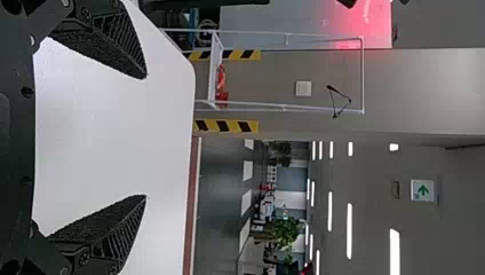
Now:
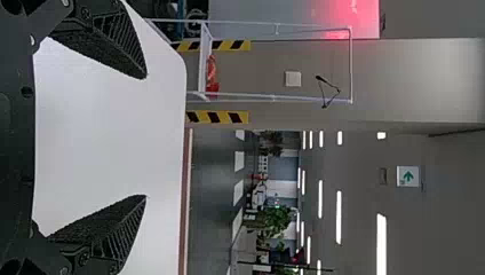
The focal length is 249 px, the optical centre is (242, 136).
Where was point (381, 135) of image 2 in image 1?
[393, 147]
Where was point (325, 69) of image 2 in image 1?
[336, 79]
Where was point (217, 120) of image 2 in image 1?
[227, 129]
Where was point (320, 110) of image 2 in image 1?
[331, 120]
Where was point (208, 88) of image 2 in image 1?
[218, 97]
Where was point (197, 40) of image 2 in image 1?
[208, 50]
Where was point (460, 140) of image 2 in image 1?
[479, 153]
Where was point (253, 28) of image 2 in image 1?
[263, 37]
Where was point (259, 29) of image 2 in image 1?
[269, 39]
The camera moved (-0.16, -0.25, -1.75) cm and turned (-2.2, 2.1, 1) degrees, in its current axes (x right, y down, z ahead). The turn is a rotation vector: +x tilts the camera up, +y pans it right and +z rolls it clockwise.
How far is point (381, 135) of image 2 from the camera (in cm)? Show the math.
Same point in image 1: (393, 147)
Lens distortion: small
With the camera's turn undone = (393, 147) rotated by (2.2, -2.1, -1) degrees = (381, 135)
Parallax in x = 381 - 381 = 0 px, too small to triangulate
Depth by eye ≈ 385.7 cm
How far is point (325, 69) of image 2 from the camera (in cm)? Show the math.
Same point in image 1: (336, 79)
Lens distortion: small
With the camera's turn undone = (336, 79) rotated by (2.2, -2.1, -1) degrees = (325, 68)
Parallax in y = 68 - 69 = -1 px, too small to triangulate
Depth by eye ≈ 203.2 cm
